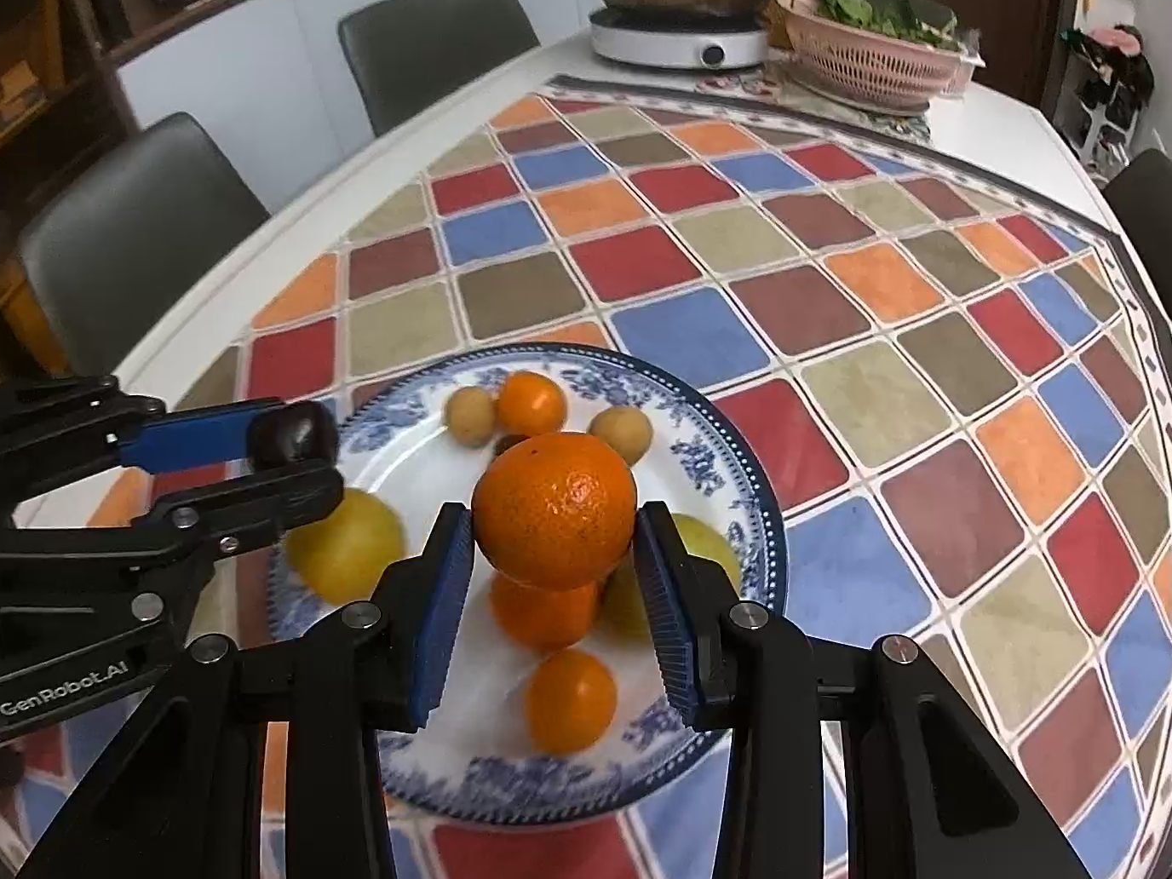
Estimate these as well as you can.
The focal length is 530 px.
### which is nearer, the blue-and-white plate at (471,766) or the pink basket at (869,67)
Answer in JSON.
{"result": "blue-and-white plate"}

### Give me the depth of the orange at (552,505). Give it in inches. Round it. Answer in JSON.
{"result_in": 4}

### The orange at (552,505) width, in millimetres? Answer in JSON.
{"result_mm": 37}

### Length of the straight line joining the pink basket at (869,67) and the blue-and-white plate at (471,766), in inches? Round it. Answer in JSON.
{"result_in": 26}

